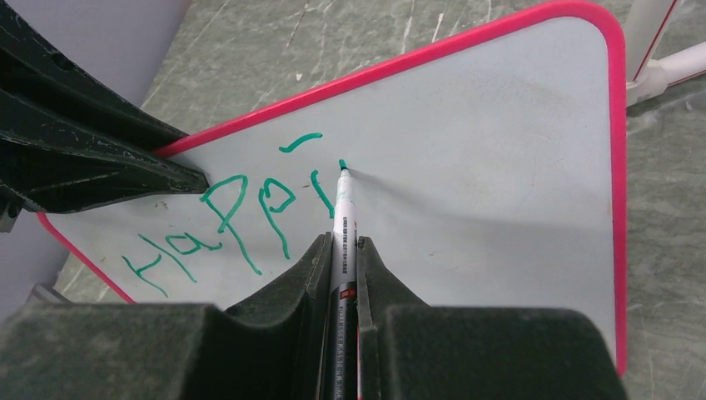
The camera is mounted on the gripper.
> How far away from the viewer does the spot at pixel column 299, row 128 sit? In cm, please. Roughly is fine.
I'd say 18 centimeters.
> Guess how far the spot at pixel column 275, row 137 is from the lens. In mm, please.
181 millimeters.
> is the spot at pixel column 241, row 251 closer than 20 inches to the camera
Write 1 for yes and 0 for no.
1
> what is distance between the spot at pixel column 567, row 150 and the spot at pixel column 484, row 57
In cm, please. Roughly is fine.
roughly 6 centimeters
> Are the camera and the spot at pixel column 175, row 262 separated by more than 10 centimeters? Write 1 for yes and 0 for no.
1
